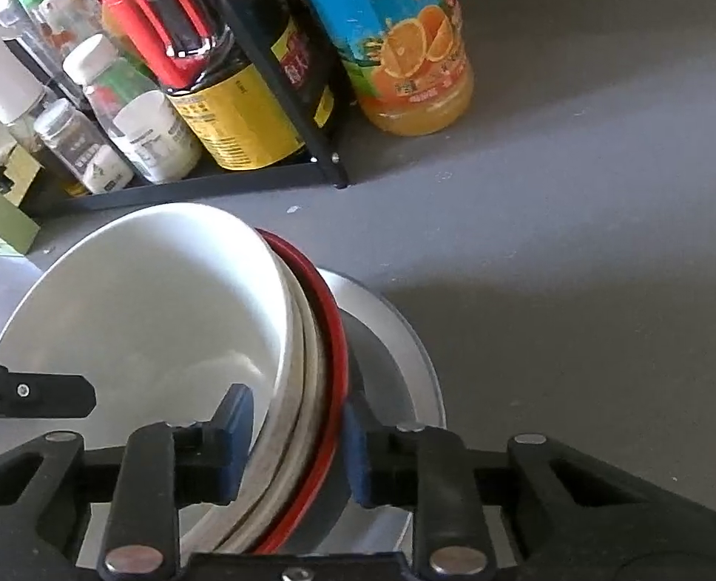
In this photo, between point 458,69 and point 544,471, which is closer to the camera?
point 544,471

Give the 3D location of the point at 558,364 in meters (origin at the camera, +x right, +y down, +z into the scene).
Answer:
(0.102, 0.038, 0.263)

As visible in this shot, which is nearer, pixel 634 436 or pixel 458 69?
pixel 634 436

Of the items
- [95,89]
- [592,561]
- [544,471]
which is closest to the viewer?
[592,561]

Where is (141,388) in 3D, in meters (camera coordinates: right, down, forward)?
(-0.089, 0.042, 0.214)

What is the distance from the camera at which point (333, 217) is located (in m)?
0.365

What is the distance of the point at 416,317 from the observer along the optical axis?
1.005 feet

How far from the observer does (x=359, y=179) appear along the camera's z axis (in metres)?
0.374

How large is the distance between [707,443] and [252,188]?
1.115ft

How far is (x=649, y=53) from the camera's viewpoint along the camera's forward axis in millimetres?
335

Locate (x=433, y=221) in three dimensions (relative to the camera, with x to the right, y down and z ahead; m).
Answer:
(0.047, -0.042, 0.334)

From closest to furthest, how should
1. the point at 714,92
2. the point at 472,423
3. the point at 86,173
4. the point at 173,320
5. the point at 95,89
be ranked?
1. the point at 173,320
2. the point at 472,423
3. the point at 714,92
4. the point at 95,89
5. the point at 86,173

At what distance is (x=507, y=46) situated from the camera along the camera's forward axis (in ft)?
1.273

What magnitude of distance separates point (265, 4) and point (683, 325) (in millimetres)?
300

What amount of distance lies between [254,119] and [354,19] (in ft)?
0.309

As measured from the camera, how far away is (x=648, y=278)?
0.265 metres

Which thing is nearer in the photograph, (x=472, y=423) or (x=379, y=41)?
(x=472, y=423)

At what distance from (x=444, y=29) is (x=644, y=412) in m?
0.246

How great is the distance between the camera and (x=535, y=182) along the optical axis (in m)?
0.321

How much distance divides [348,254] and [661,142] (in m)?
0.215

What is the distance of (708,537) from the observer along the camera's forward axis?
0.058 meters

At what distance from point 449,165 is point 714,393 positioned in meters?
0.215

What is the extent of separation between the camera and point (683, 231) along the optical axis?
26.8 cm
